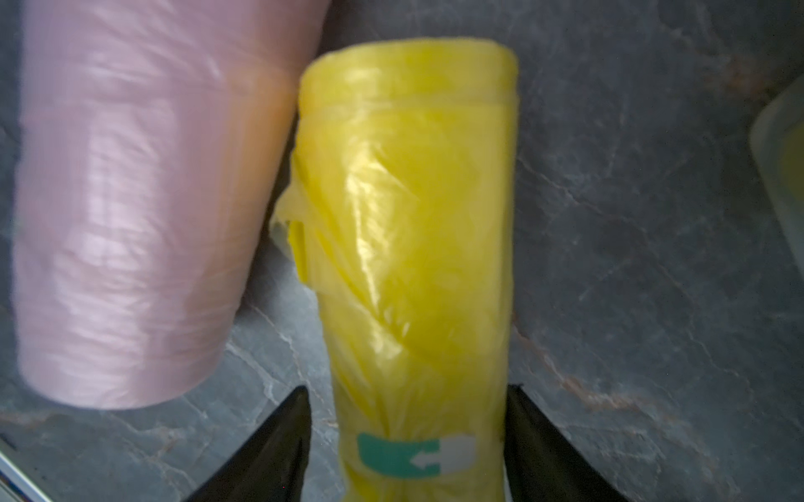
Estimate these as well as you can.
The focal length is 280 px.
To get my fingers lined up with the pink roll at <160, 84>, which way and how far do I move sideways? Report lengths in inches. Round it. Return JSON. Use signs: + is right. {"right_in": -2}
